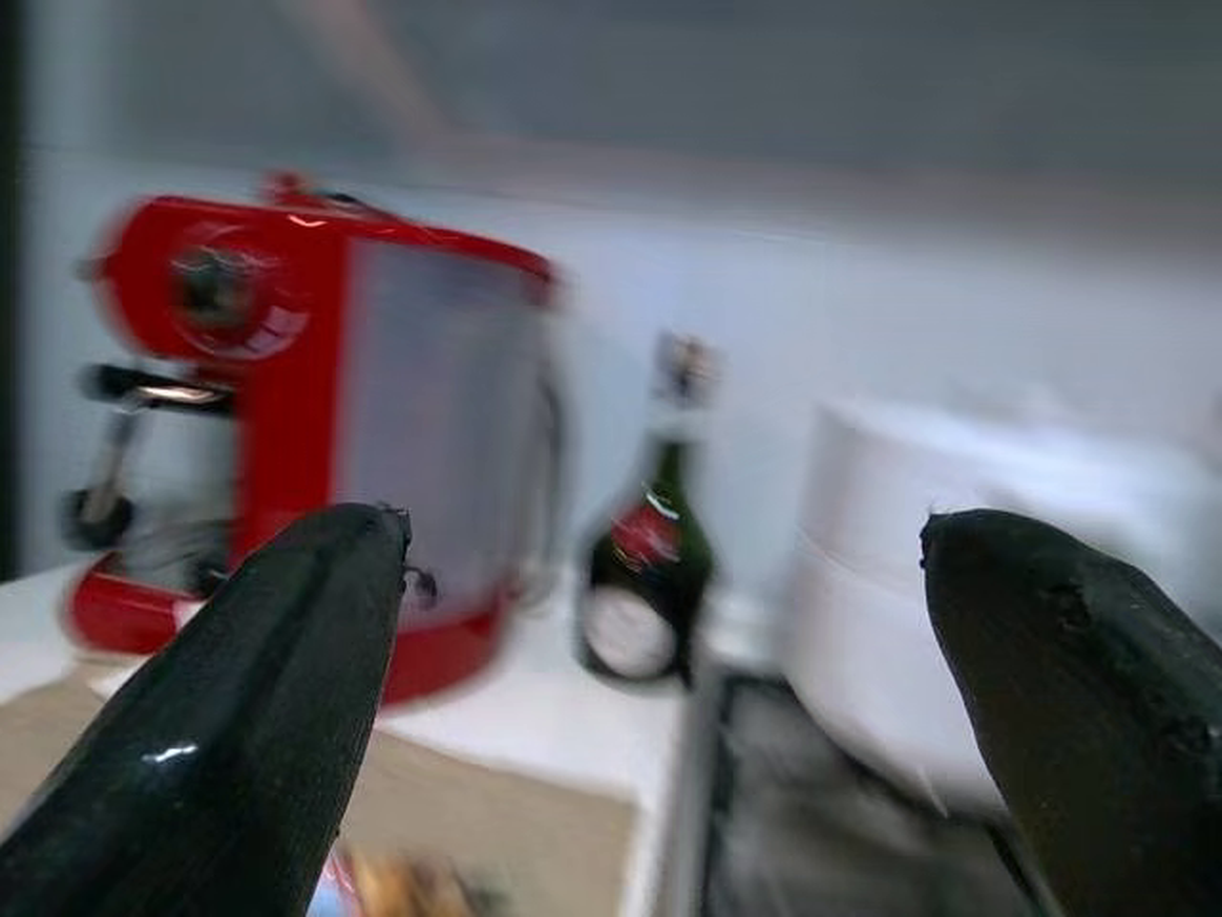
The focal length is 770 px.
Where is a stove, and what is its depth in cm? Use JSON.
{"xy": [808, 831], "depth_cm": 37.1}
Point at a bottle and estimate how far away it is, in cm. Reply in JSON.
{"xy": [652, 558], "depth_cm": 51.4}
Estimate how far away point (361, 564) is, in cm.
8.3
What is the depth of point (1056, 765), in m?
0.07
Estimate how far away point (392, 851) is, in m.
0.33
